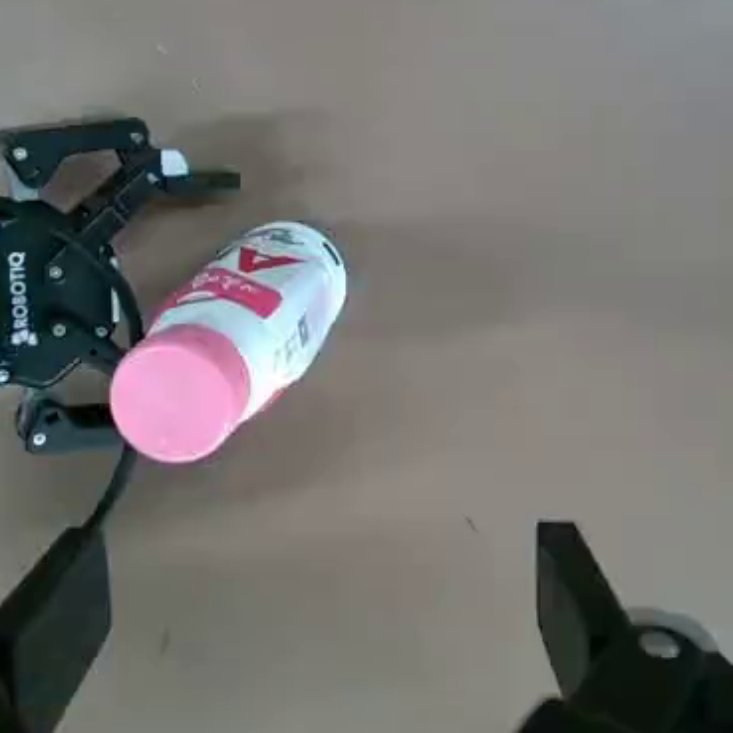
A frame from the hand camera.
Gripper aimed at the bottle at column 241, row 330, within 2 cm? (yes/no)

no

